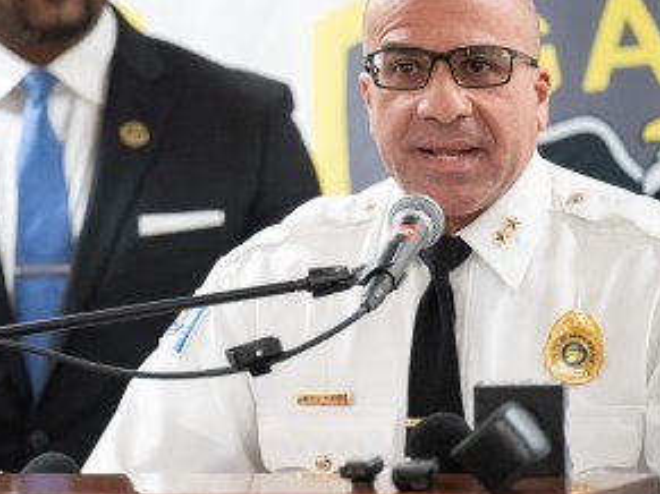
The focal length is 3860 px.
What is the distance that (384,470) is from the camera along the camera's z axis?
4.29 meters

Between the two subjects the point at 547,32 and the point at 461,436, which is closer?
the point at 461,436

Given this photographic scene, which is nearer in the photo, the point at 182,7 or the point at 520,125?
the point at 520,125

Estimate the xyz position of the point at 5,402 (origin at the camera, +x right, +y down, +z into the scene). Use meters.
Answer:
(-0.61, 0.29, 7.22)

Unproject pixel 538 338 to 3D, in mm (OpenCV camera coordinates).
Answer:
(316, 139, 5859)

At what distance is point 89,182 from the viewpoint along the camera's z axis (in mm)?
7454

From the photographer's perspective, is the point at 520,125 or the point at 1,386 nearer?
the point at 520,125

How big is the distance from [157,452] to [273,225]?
1.25 metres

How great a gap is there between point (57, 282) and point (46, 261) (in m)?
0.05

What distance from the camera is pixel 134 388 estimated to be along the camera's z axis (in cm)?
592

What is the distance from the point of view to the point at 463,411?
575cm

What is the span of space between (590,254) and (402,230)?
1.64 m

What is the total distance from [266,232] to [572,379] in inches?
33.4

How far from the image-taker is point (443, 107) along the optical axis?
5.91 metres

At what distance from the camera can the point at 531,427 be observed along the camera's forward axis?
356cm

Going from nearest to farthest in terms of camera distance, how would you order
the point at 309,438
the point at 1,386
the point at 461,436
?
the point at 461,436
the point at 309,438
the point at 1,386

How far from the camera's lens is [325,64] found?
7.47 metres

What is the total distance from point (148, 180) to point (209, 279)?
1.15 m

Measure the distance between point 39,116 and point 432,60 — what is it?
172cm

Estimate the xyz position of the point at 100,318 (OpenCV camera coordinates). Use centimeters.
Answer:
(-25, 8, 415)

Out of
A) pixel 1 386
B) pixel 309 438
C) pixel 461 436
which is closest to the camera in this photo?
pixel 461 436

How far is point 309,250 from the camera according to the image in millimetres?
6261

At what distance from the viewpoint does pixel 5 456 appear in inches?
283
